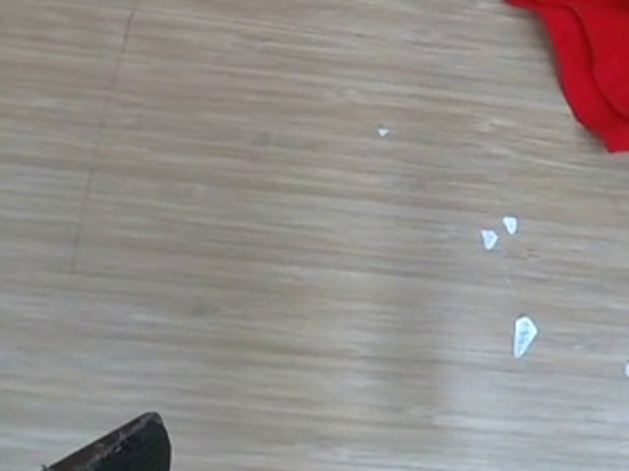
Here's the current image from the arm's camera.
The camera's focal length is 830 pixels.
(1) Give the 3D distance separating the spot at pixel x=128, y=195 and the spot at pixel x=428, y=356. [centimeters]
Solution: Somewhere around 13 cm.
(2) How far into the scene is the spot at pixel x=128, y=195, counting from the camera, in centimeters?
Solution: It's about 33 cm away.
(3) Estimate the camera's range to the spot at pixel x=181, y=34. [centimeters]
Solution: About 34 cm.
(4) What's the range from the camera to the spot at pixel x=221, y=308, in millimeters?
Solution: I'd estimate 326 mm.
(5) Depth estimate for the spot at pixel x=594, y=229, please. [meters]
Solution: Estimated at 0.33 m.
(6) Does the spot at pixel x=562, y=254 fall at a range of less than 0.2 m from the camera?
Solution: No.
